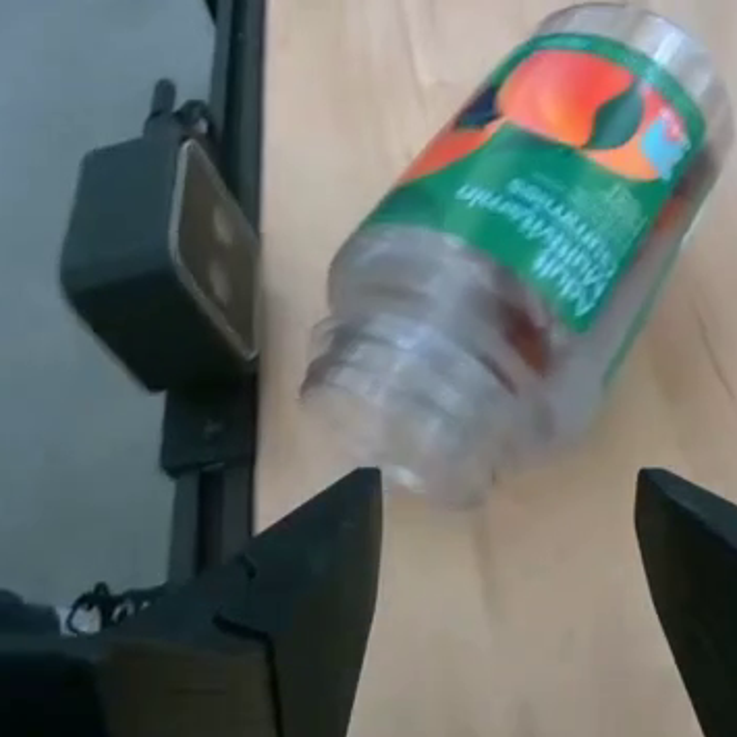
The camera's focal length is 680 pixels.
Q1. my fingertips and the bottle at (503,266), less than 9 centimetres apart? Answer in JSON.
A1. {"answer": true}

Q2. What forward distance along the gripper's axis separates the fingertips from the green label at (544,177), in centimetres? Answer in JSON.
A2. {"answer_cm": 4.1}

